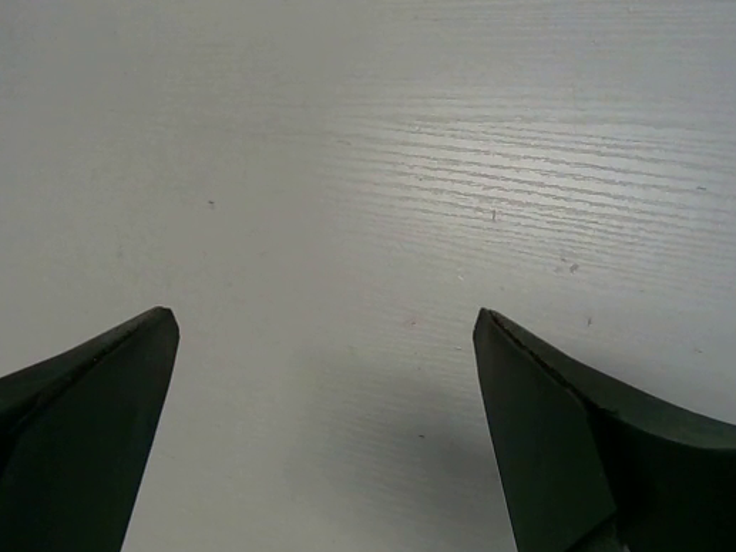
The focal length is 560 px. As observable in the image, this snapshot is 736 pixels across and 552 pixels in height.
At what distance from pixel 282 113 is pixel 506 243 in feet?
0.44

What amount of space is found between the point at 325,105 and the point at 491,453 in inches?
7.23

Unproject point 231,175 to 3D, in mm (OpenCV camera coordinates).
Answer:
(-74, -54, 298)

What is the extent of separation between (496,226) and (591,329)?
0.06 metres

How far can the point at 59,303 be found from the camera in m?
0.34

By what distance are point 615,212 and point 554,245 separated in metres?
0.03

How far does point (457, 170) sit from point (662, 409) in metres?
0.18

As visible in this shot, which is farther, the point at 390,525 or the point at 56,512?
the point at 390,525

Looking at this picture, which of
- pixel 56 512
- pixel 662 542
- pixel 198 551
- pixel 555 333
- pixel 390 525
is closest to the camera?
pixel 662 542

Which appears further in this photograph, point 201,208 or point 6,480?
point 201,208

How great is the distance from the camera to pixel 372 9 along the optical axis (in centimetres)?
27.0

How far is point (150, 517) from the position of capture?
0.32 meters

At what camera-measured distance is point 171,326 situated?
0.15 meters

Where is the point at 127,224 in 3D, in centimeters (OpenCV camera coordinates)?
(-14.2, -3.1, 32.3)

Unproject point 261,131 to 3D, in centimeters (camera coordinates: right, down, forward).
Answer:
(-5.7, -7.7, 29.2)

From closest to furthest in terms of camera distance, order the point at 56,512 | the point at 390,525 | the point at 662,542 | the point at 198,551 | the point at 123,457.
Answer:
the point at 662,542
the point at 56,512
the point at 123,457
the point at 390,525
the point at 198,551

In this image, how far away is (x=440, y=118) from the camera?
0.849 ft

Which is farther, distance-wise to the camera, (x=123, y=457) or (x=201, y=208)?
(x=201, y=208)

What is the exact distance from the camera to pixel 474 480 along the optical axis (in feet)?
0.83

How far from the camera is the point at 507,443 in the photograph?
0.12 m

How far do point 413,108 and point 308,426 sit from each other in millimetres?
164

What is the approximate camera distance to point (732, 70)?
0.718ft

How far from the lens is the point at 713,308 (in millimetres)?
222
